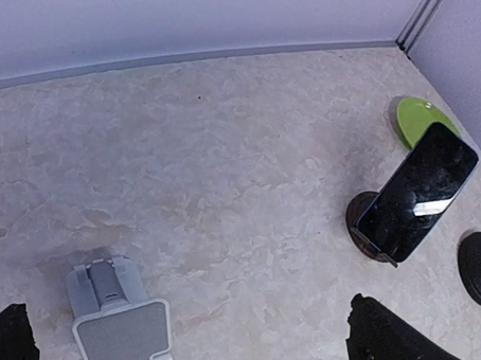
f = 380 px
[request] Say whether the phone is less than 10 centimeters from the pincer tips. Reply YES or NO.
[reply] NO
